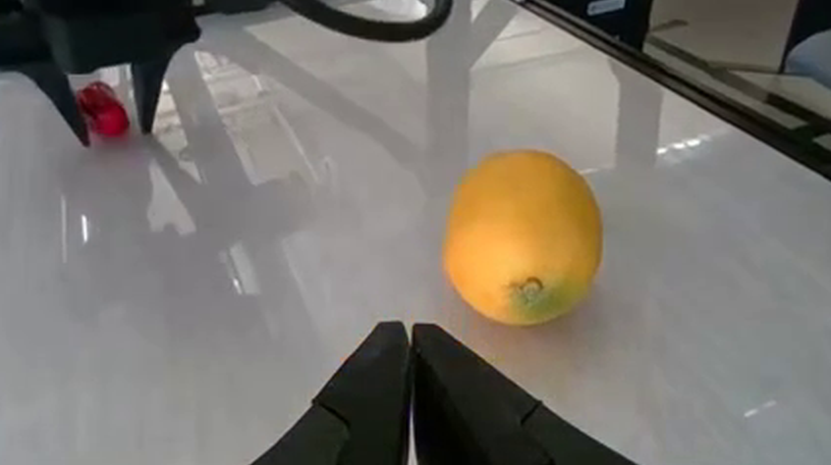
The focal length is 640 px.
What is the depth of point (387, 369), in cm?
8.5
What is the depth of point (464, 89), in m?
0.388
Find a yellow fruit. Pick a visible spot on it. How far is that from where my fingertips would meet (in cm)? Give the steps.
Where the fingertips would meet: pixel (414, 355), depth ~ 11.0 cm
Yellow fruit: pixel (523, 216), depth ~ 20.9 cm
Forward = object depth - fingertip depth = 20.9 - 11.0 = 9.9 cm
Right of the fingertips ~ 4.5 cm
Down from the fingertips ~ -2.8 cm
Distance = sqrt(forward**2 + right**2 + down**2) = sqrt(9.9**2 + 4.5**2 + (-2.8)**2) = 11.2 cm
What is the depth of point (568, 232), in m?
0.205
